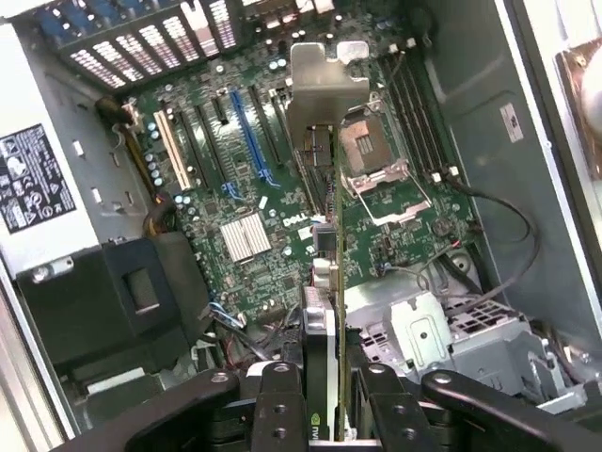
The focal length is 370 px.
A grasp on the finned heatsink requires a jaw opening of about 4 centimetres.
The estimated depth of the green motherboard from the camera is 41 centimetres.
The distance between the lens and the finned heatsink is 40 centimetres.
